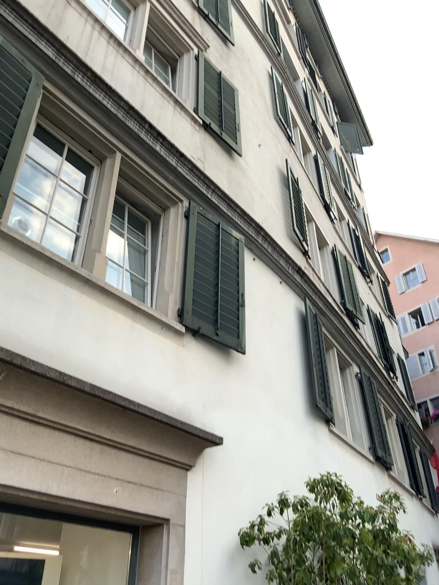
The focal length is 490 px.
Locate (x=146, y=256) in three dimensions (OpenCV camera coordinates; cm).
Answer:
(-63, -30, 420)

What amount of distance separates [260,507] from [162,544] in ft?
3.56

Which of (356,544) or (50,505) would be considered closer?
(50,505)

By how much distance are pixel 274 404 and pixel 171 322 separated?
1.51 m

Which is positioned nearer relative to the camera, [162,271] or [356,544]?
[356,544]

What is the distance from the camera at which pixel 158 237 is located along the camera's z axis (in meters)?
4.37

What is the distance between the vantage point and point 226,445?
3.89 metres

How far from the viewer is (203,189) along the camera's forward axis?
188 inches

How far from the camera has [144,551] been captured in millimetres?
3045

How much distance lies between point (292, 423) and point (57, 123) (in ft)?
11.4

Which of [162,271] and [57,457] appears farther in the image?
[162,271]

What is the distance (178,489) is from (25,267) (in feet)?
5.75

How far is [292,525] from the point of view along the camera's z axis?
131 inches

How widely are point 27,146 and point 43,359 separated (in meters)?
1.57

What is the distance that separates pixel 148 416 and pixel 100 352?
51 centimetres

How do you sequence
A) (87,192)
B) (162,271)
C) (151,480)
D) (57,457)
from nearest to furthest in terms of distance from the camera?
1. (57,457)
2. (151,480)
3. (87,192)
4. (162,271)

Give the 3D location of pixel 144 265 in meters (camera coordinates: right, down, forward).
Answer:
(-0.64, -0.22, 4.14)

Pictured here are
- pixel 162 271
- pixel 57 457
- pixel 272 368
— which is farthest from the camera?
pixel 272 368

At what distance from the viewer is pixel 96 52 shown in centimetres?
428

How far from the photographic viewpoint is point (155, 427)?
3.18 m

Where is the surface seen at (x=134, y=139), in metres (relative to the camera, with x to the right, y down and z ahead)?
(-0.73, -1.29, 4.18)

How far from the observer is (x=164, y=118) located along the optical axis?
4816 mm

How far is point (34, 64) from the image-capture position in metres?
3.48
